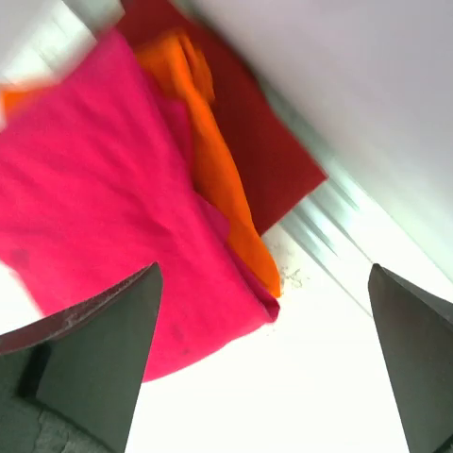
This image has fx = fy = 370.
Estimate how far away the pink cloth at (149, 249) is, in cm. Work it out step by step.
Real size ~ 22.2 cm
Edge pixels: (23, 109), (230, 339)
Size in pixels = sqrt((230 - 23)**2 + (339 - 109)**2) = 309 px
Distance = focal length * real size / size in pixels = 370 * 22.2 / 309 = 26.6 cm
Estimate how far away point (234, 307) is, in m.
0.260
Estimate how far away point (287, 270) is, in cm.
32.7
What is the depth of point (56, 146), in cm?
24.8
